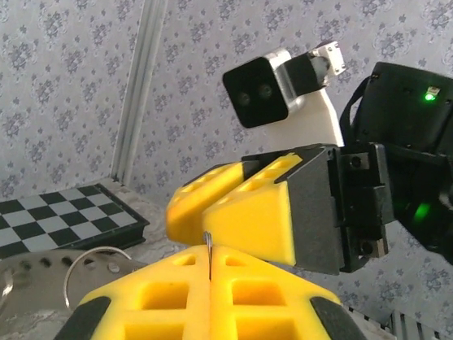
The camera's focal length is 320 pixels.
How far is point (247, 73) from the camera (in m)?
0.20
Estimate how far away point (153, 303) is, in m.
0.07
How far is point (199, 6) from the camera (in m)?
0.75
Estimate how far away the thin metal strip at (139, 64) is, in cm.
84.8
